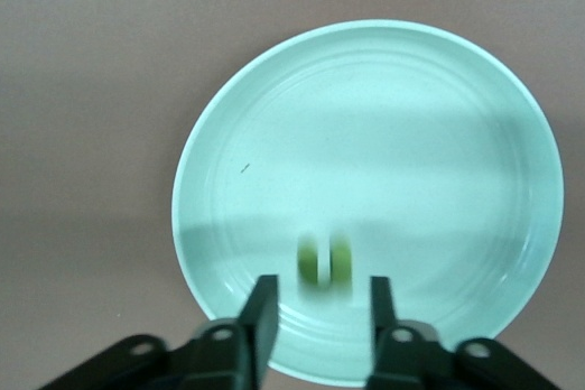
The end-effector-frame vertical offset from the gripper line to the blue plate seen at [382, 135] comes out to 6 centimeters up.
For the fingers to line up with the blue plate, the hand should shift 3 centimeters right.
